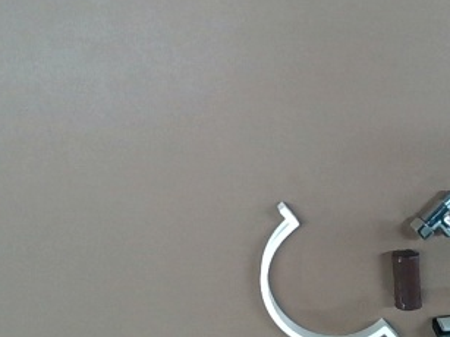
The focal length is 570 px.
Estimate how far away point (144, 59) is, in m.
0.60
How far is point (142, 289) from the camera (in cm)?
63.5
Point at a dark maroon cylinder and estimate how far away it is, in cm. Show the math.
Location: (406, 261)
Edges: (404, 249), (408, 309)
Span in the image = sqrt((408 - 404)**2 + (309 - 249)**2) = 60 px
True span ~ 6.5 cm
Distance from the camera = focal length * true span / span in the image = 570 * 6.5 / 60 = 61.8 cm
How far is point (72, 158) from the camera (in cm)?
61.3
